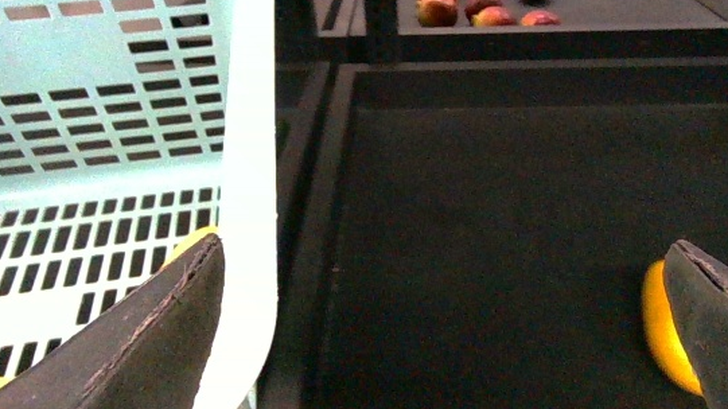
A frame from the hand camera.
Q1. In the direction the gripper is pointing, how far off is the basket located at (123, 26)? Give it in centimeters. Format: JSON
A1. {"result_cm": 25.0}

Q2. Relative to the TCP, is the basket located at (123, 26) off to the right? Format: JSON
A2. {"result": false}

